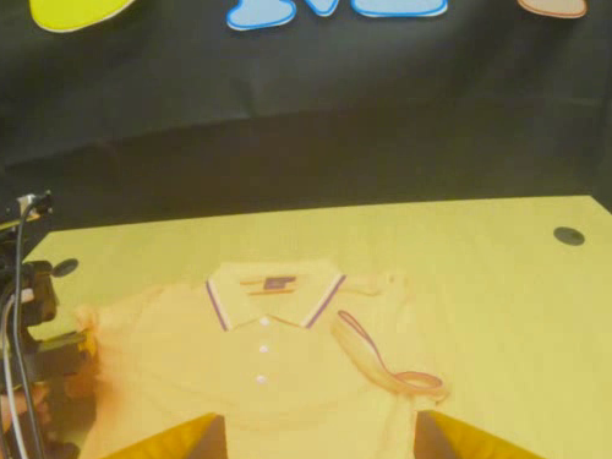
The distance separating the shirt @ (268, 403) and the spot at (424, 113) is roughly 534 millimeters.
The distance separating the spot at (320, 381) and the table @ (600, 343) is roughly 320 millimeters.
The distance separating the spot at (189, 433) and the spot at (271, 294) is roughly 344 millimeters.
The distance separating the spot at (222, 7) and the spot at (607, 160) is roughly 755 millimeters.
From the viewpoint, the spot at (271, 294) is farther than the shirt @ (268, 403) by approximately 138 millimeters.
From the viewpoint of this photo, the table @ (600, 343) is 330 millimeters away.
The estimated depth of the spot at (607, 160) from the camera is 576 millimeters.
From the camera, the spot at (340, 190) is more distant than the spot at (222, 7) by 147 millimeters.
